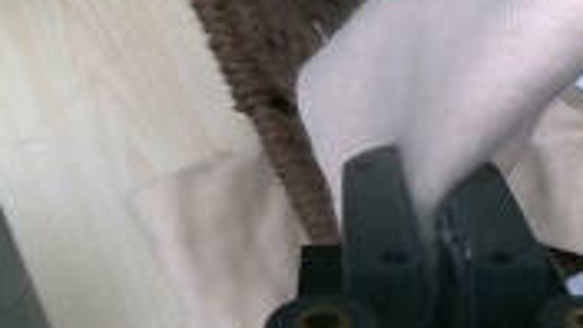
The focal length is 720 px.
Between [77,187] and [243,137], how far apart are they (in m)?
0.084

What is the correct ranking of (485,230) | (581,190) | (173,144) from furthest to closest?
(173,144) > (581,190) > (485,230)

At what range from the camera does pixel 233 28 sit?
206mm

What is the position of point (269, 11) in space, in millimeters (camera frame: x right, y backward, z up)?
(-7, -246, 52)

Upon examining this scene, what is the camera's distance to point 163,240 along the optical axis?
28.0 cm

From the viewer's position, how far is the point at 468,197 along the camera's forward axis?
0.094m

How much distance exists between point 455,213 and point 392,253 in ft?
0.042

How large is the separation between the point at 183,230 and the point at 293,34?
87mm

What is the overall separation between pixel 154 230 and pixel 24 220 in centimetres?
9.9

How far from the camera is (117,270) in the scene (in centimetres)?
33.3

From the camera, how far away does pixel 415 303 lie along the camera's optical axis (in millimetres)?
79

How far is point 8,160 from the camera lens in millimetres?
355

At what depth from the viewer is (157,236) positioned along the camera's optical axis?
28.1cm

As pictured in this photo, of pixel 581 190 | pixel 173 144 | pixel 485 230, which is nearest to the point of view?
pixel 485 230

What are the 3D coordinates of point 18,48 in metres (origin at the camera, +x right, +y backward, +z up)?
(-0.131, -0.359, 0.056)

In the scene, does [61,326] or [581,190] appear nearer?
[581,190]

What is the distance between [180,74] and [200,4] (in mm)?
130

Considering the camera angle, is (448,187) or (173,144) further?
(173,144)

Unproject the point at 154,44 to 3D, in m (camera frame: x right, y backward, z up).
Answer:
(-0.062, -0.338, 0.055)

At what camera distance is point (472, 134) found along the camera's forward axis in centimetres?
9.7

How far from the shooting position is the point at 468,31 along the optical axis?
0.325ft

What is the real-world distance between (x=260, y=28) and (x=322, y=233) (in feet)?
0.242
